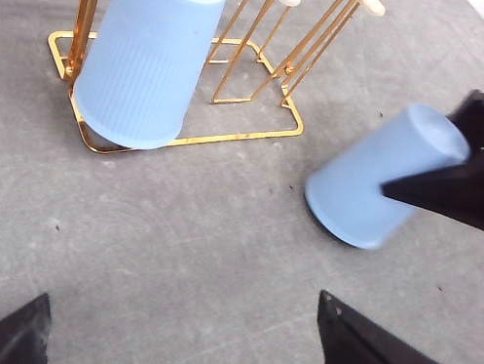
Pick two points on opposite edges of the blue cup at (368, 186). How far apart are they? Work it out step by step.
Physical span ≈ 12.3 cm
Edges: (327, 228), (440, 114)
Span in the image = √((440 − 327)² + (228 − 114)²) = 161 px
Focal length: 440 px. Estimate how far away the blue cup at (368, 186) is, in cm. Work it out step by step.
Distance from the camera = focal length × physical span ÷ span in the image = 440 × 12.3 ÷ 161 = 33.6 cm
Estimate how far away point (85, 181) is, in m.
0.331
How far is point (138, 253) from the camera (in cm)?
31.7
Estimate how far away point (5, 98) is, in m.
0.343
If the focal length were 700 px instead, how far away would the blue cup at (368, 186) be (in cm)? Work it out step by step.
Distance from the camera = focal length × physical span ÷ span in the image = 700 × 12.3 ÷ 161 = 53.5 cm
